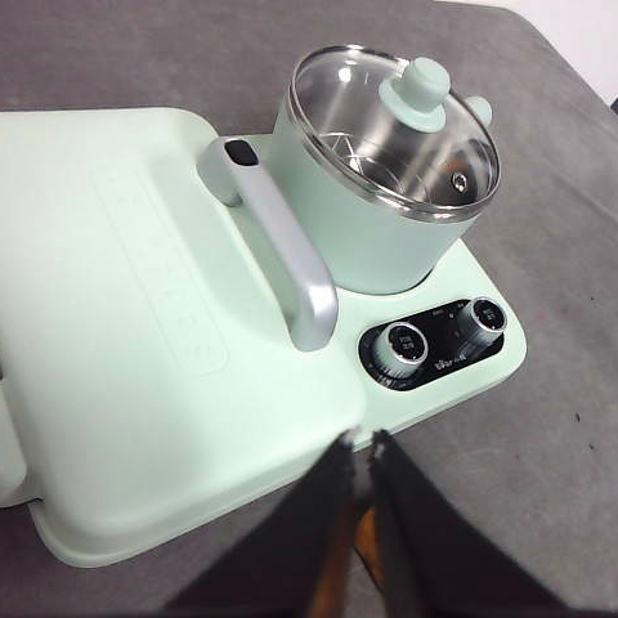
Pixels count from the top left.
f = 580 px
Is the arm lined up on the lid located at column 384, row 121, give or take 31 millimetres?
no
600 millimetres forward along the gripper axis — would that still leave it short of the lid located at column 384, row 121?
no
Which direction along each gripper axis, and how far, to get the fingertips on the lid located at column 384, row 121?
13 millimetres to the right, 52 millimetres up, 302 millimetres forward
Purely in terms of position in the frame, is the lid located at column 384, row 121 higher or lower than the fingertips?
higher
